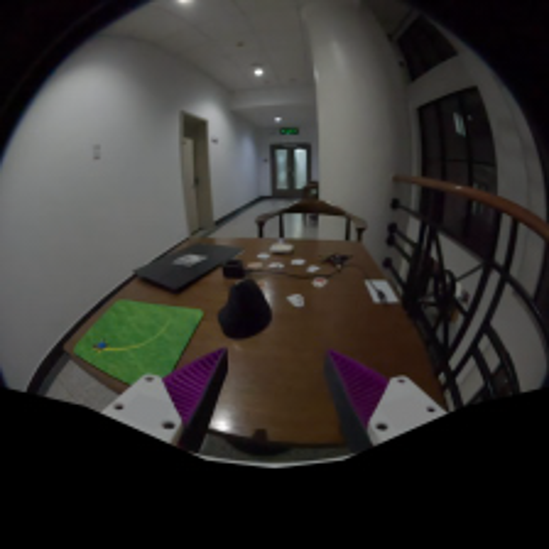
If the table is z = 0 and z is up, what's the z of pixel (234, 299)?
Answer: 5.6 cm
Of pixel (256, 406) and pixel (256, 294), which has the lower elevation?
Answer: Pixel (256, 406)
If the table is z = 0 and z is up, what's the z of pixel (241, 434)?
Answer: 0.0 cm
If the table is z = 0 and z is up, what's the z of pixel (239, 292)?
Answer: 6.6 cm
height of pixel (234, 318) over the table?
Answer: 2.6 cm
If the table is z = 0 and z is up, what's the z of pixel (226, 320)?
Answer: 1.9 cm
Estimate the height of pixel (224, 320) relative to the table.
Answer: 1.8 cm
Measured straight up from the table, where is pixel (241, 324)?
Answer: 1.5 cm
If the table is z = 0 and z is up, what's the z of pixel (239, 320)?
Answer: 2.2 cm
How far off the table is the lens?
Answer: 25.1 cm
